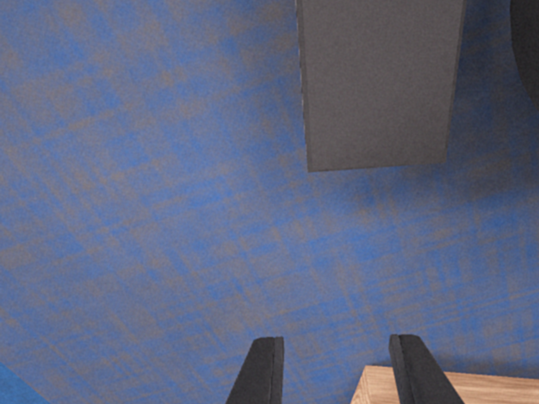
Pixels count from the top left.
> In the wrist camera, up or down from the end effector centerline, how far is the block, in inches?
up 2.5
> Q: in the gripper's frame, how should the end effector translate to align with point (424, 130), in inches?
right 0.7, up 1.9
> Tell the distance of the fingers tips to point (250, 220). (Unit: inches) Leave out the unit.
1.9
